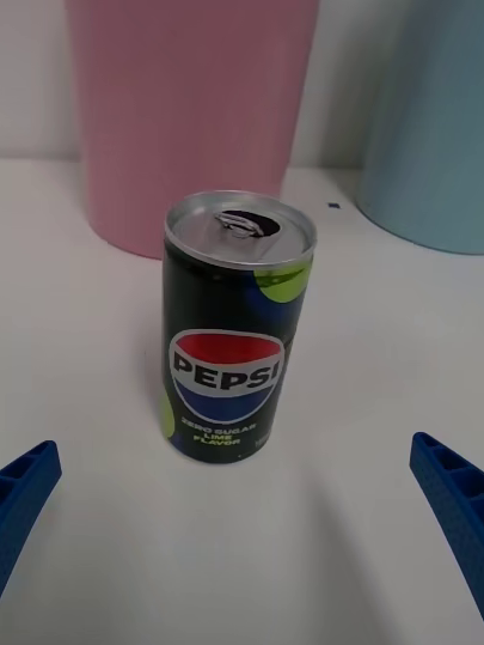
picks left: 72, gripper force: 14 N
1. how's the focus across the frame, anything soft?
The image is a bit soft overall, but the large print on the label is still readable.
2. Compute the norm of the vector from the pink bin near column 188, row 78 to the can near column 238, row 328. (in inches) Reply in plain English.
Straight line: 6.6 inches.
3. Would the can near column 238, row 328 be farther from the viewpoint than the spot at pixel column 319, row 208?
no
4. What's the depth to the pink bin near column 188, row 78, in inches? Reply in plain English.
It's roughly 9.9 inches from the lens.
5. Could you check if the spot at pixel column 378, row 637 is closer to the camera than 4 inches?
no
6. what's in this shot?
A small black Pepsi Zero Sugar lime can on a white surface, with a pink and a light blue container behind it and blue gripper fingertips at the edges.
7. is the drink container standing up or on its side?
standing upright
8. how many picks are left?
72 picks
